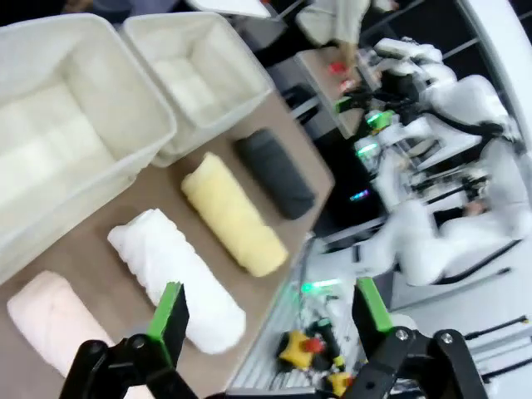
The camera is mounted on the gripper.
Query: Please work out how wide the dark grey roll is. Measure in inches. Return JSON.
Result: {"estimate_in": 3.2}
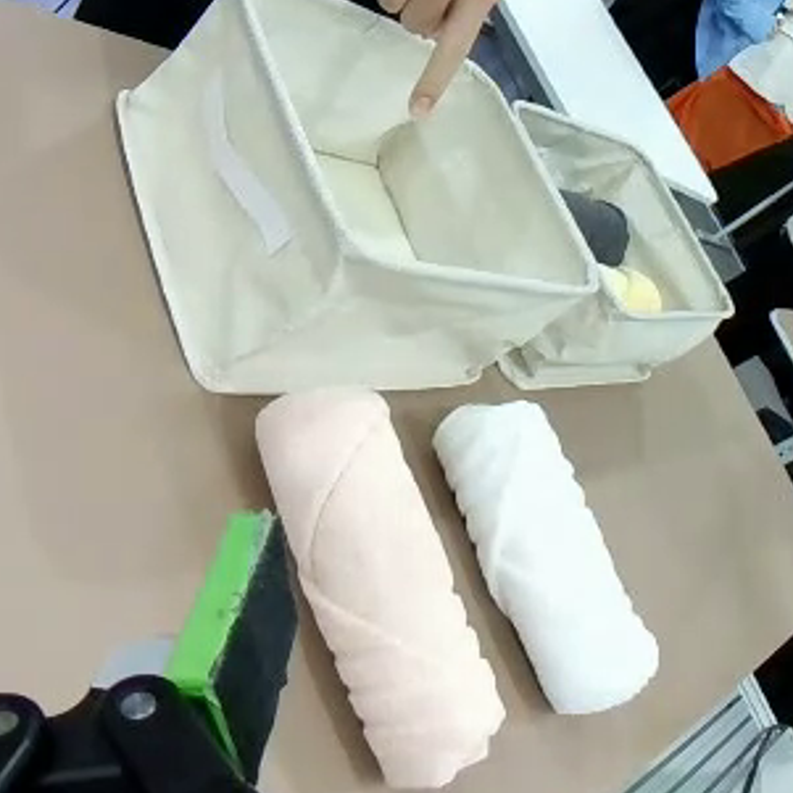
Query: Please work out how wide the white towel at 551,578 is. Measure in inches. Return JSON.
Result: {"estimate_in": 3.1}
